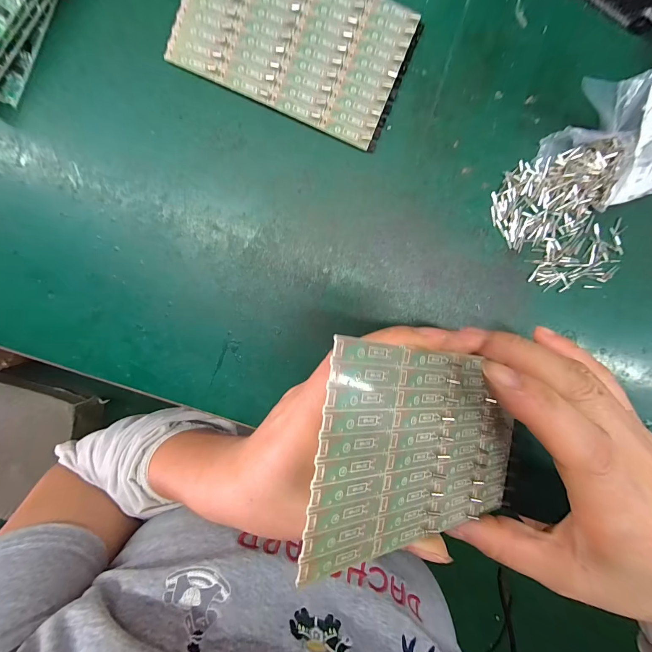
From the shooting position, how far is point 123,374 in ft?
0.66

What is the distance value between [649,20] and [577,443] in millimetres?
250

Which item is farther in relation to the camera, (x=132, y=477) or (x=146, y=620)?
(x=132, y=477)

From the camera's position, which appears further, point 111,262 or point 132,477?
point 132,477

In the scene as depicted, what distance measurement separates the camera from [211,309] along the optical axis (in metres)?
0.20

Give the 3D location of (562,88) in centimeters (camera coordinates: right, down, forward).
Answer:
(14.5, -14.5, 18.7)

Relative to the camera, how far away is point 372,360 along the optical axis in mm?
106

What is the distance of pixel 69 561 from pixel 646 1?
47.3cm

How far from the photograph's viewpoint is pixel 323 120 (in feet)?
0.60

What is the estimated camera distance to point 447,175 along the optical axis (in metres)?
0.19

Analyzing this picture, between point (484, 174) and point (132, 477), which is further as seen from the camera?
point (132, 477)

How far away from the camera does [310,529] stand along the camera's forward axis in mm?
98

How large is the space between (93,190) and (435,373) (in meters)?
0.22

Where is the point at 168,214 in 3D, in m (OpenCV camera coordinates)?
(-0.096, -0.068, 0.193)

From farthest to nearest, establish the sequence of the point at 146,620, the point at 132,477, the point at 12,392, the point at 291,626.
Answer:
the point at 12,392 → the point at 132,477 → the point at 291,626 → the point at 146,620

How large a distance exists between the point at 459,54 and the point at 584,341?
7.79 inches

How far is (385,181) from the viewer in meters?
0.19

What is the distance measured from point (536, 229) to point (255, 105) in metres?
0.19

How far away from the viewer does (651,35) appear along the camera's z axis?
185mm

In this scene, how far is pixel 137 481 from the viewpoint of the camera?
0.757 ft

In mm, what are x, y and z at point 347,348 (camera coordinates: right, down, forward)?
(7, 7, 100)

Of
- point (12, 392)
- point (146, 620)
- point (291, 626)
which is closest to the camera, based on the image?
point (146, 620)

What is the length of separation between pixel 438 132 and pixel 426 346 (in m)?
0.15
